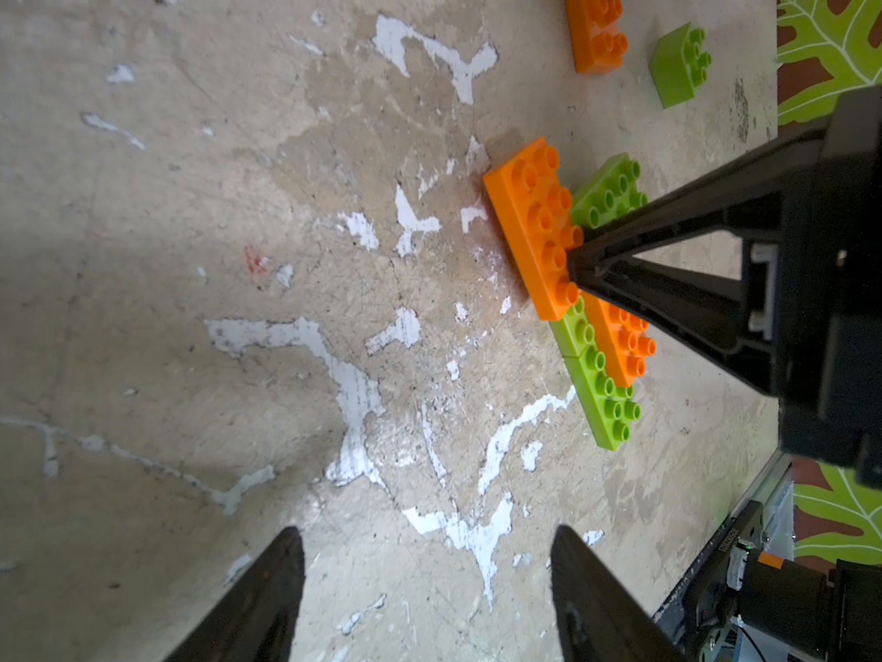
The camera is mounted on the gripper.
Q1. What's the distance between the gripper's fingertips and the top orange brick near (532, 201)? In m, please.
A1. The fingertips are 0.120 m from the top orange brick near (532, 201).

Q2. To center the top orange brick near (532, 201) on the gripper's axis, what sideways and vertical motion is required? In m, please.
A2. To center the top orange brick near (532, 201) on the tool axis, the gripper moves 0.040 m to the right and 0.064 m up.

